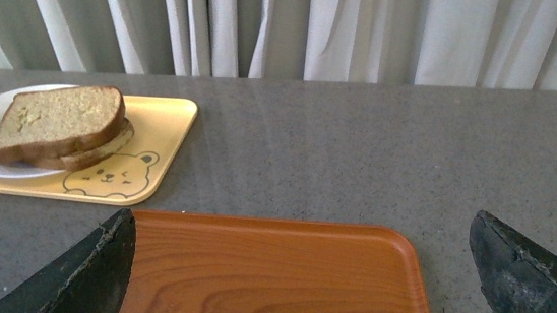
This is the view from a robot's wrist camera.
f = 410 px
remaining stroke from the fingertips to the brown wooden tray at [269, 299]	149 mm
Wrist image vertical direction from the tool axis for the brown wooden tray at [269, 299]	down
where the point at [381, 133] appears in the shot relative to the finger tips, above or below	above
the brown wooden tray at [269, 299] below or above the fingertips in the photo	below
